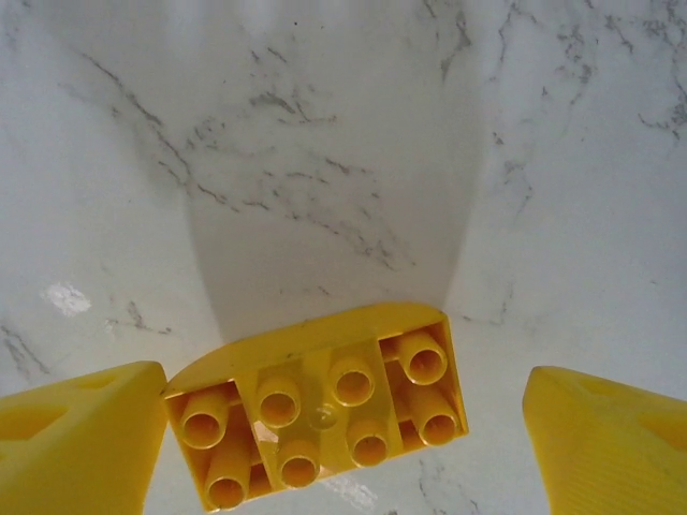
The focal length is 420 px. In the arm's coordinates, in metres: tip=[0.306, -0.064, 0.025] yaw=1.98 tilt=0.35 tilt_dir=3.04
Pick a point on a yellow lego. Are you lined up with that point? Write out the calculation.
Yellow lego: at (292, 407)
Going straight down, the gripper lands at: (346, 386)
Error right in the image ~ -0.013 m
Error up in the image ~ 0.000 m
Image right, in the arm's axes = (cos(yaw), sin(yaw)) = (cos(1.98), sin(1.98)) = (-0.398, 0.917)
Image up, in the arm's axes = (-sin(yaw), cos(yaw)) = (-0.917, -0.398)
Move = error right * image right + error up * image up = -0.013 * (-0.398, 0.917) + 0.000 * (-0.917, -0.398) = (0.005, -0.012) m
Goal = tip + move = (0.306, -0.064) + (0.005, -0.012) = (0.311, -0.076) m
Length of the move = sqrt(0.005**2 + (-0.012)**2) = 0.013 m
Lined up (within 0.02 m)? 0.013 < 0.02, so yes
